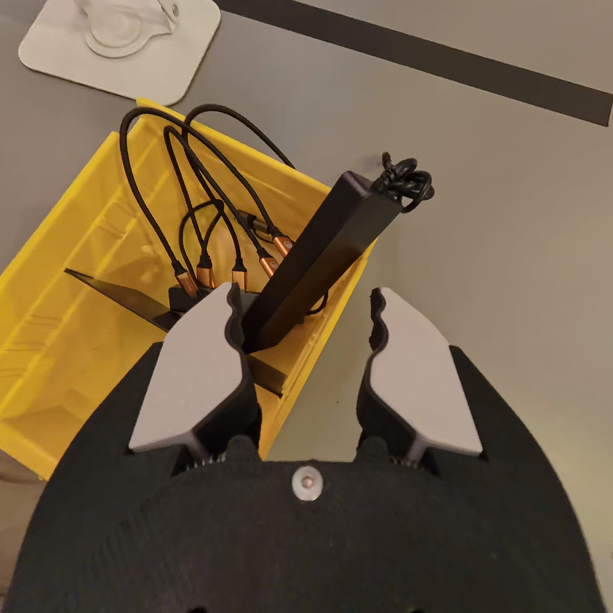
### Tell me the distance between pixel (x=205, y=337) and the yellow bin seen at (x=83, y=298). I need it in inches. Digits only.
8.3

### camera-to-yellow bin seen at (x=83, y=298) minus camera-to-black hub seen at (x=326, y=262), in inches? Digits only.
2.3

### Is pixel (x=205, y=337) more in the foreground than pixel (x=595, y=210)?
Yes

